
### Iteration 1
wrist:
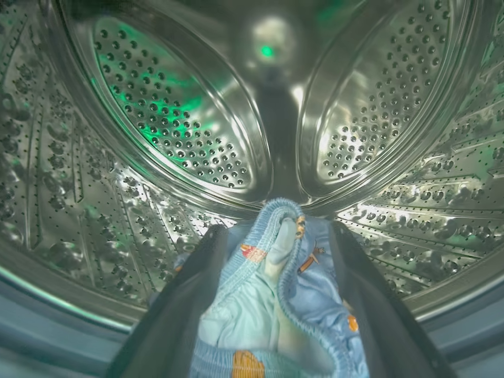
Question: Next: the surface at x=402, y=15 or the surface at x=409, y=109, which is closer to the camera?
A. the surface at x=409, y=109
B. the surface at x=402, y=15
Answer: B.

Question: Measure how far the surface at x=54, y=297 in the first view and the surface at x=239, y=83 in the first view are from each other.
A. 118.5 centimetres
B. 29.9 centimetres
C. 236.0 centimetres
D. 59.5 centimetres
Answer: B.


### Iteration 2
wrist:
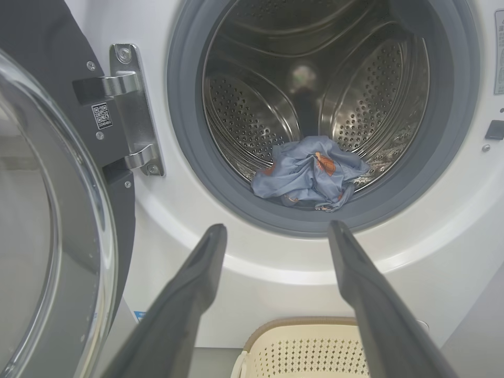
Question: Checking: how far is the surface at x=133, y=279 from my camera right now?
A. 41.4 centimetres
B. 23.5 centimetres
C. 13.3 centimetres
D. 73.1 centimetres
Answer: A.

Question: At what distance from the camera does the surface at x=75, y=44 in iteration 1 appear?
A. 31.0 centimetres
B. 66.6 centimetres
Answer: A.


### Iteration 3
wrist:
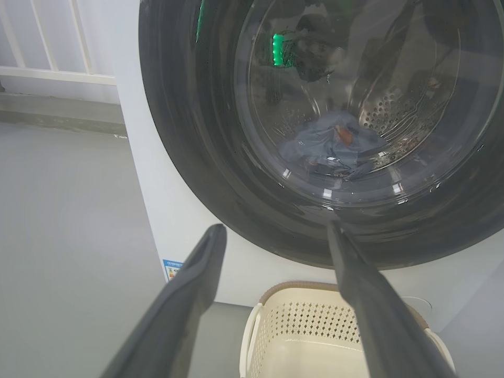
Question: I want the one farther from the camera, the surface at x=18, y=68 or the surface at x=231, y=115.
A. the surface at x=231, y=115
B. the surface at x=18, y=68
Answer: B.

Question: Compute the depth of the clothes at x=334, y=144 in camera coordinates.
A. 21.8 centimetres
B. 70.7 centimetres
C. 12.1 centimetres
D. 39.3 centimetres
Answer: D.

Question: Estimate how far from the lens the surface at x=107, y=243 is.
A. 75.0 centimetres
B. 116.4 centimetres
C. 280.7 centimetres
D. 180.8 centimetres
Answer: A.


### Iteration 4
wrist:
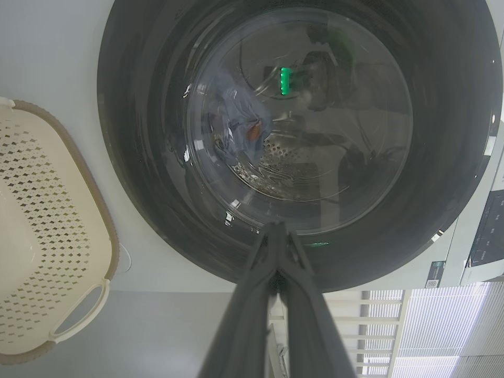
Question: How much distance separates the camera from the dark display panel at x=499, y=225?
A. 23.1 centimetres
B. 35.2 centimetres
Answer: B.

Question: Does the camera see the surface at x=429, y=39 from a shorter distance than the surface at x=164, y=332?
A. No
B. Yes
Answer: B.

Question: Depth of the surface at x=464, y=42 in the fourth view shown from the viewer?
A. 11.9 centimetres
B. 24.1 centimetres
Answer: B.

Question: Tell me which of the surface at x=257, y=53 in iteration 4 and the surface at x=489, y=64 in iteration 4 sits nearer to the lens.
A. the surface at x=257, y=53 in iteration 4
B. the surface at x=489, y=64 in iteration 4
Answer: B.

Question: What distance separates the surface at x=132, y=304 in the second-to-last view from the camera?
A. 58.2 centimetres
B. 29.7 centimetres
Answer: A.

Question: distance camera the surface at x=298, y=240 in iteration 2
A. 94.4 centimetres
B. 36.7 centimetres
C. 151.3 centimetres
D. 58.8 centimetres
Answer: B.

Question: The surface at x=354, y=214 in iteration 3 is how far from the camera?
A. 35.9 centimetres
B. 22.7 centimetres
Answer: A.

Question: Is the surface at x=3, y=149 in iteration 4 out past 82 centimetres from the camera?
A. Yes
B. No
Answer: B.

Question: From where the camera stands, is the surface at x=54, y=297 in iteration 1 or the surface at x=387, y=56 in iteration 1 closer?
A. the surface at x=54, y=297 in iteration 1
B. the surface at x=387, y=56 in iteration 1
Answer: A.

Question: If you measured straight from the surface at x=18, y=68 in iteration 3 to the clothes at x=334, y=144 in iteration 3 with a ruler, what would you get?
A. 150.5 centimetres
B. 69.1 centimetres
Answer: A.

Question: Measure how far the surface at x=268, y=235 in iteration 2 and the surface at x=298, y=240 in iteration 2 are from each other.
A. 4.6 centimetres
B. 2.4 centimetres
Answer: A.

